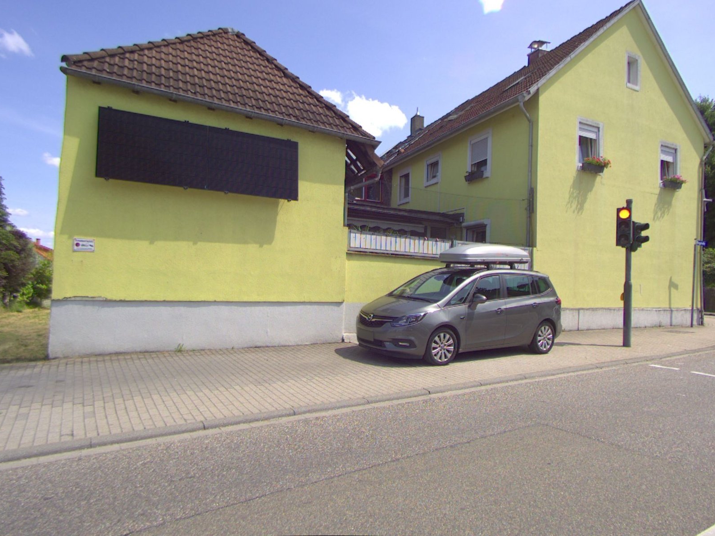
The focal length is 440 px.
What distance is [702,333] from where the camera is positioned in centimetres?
1195

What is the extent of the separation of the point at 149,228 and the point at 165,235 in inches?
10.9

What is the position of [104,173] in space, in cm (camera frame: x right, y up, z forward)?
(-404, 146, 683)

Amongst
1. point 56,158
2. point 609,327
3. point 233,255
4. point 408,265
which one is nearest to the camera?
point 56,158

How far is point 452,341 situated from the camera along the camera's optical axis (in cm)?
771

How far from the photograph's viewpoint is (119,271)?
7119mm

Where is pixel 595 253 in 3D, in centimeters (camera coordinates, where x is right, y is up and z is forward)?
(700, 42, 1334)

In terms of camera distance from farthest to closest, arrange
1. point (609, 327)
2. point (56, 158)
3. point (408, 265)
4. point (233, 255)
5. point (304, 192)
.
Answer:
point (609, 327)
point (408, 265)
point (304, 192)
point (233, 255)
point (56, 158)

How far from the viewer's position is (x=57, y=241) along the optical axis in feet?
22.1

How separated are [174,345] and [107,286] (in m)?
1.47

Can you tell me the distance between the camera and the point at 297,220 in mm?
8689

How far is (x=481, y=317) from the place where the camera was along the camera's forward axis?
26.4 feet

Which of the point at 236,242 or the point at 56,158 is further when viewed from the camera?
the point at 236,242

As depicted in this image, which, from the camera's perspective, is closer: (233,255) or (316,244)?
(233,255)

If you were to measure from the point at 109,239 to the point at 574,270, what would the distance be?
11.8m

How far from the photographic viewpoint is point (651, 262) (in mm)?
14694

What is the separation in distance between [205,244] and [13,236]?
33.9 meters

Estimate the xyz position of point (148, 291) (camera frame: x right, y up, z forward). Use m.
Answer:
(-3.58, -0.38, 7.34)

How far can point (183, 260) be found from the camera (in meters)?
7.61

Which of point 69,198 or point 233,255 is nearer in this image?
point 69,198

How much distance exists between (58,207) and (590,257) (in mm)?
13141

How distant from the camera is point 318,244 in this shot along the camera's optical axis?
890cm

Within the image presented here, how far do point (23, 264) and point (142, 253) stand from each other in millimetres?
39052
